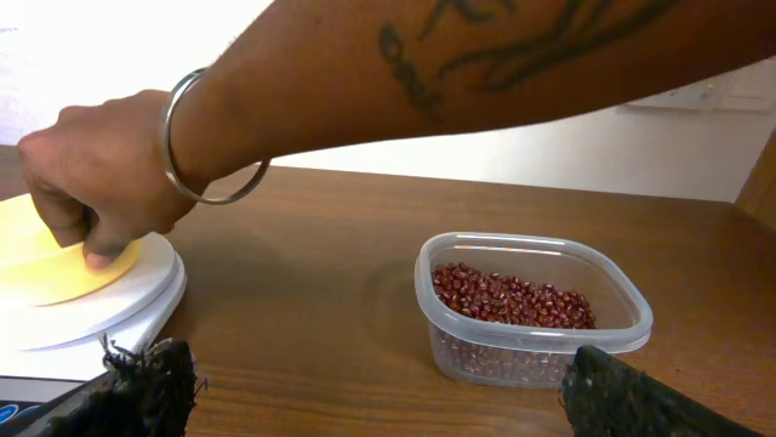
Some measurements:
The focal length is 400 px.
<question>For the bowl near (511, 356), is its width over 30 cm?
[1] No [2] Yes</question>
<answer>1</answer>
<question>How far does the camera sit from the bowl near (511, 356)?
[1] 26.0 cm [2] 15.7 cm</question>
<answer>1</answer>
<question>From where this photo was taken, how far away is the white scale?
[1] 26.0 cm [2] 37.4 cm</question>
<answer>1</answer>
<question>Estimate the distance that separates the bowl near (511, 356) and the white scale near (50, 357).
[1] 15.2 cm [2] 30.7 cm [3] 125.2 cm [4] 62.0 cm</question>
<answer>2</answer>
